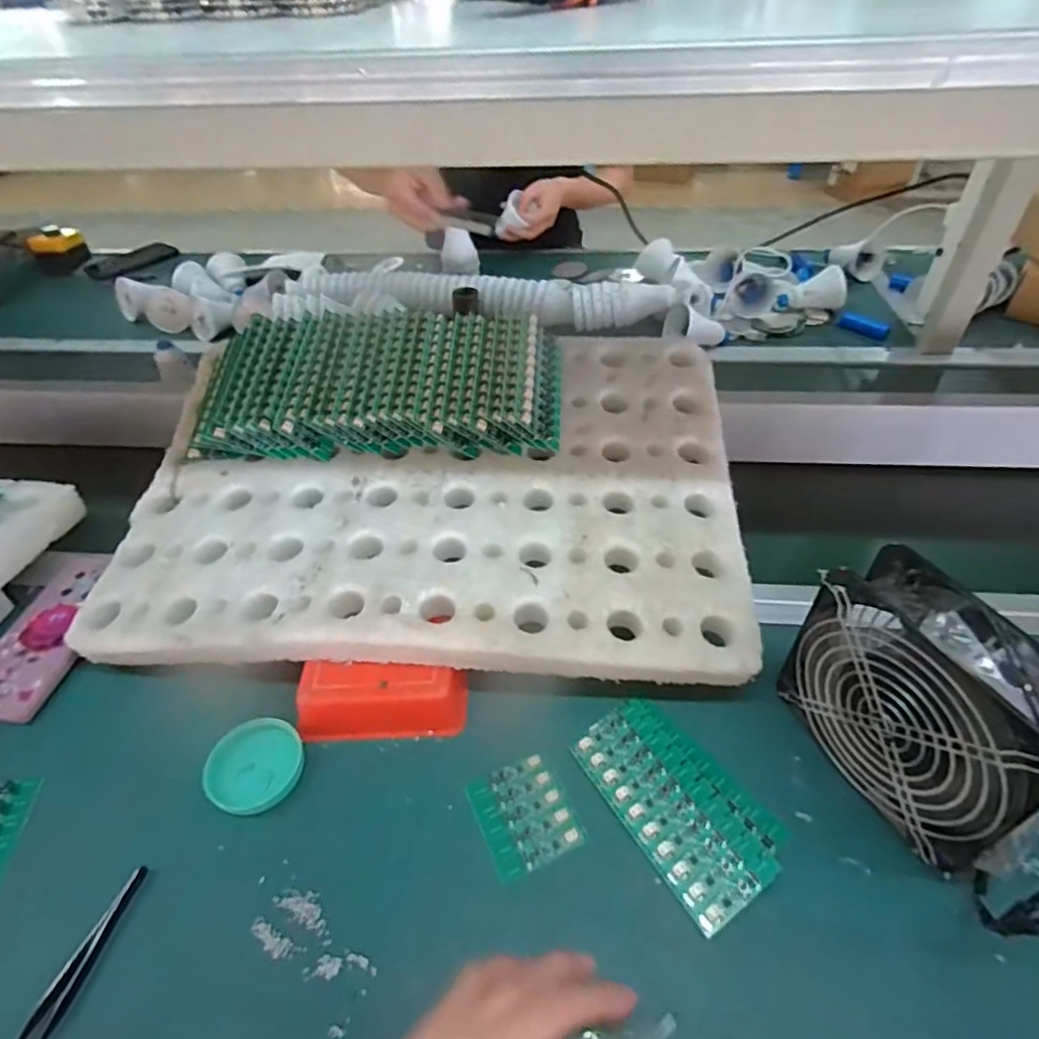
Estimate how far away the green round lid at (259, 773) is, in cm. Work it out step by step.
Edge pixels: (202, 769), (303, 769)
Actual span ~ 7.3 cm
Apparent span = 303 - 202 = 101 px
Focal length ~ 600 px
Depth = focal length * actual span / apparent span = 600 * 7.3 / 101 = 43.4 cm
